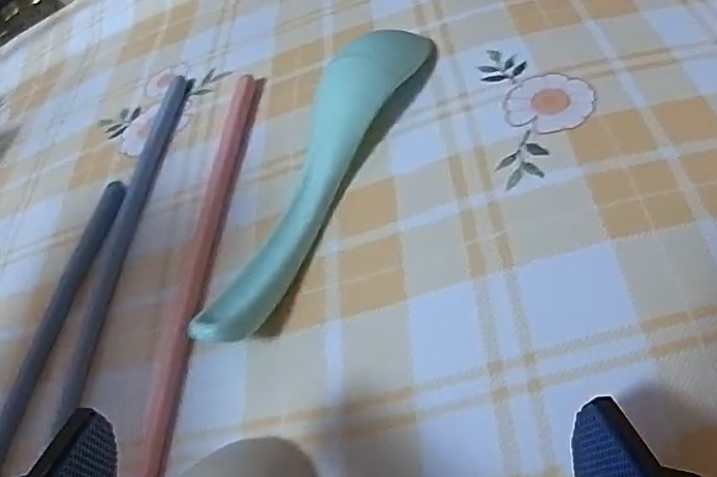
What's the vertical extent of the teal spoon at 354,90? ~0.7 inches
